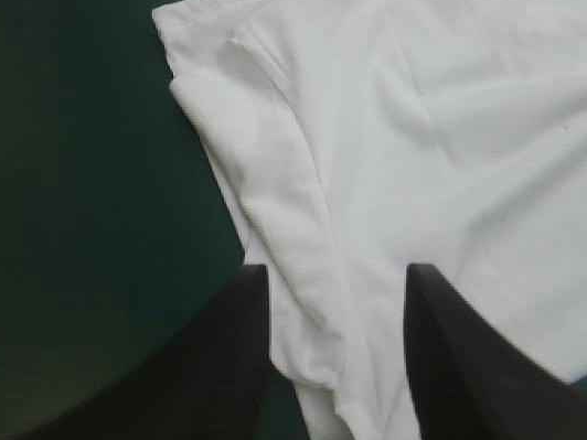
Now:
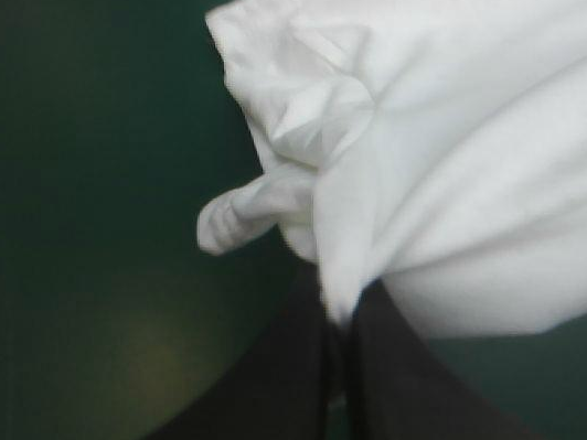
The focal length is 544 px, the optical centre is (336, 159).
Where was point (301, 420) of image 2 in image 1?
on the gripper
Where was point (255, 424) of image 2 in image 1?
on the gripper
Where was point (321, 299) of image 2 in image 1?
on the gripper
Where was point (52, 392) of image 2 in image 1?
out of view
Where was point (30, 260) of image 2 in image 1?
out of view
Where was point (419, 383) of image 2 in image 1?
on the gripper
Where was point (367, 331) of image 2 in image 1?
on the gripper
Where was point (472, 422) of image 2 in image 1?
on the gripper
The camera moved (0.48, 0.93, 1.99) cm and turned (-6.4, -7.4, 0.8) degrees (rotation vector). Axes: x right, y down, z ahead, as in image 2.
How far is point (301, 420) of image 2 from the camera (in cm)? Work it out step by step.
Match in image 1: it moves with the camera, so can't triangulate
Depth ≈ 6.3 cm
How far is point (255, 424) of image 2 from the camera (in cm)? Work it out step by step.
Match in image 1: it moves with the camera, so can't triangulate
Depth ≈ 6.3 cm
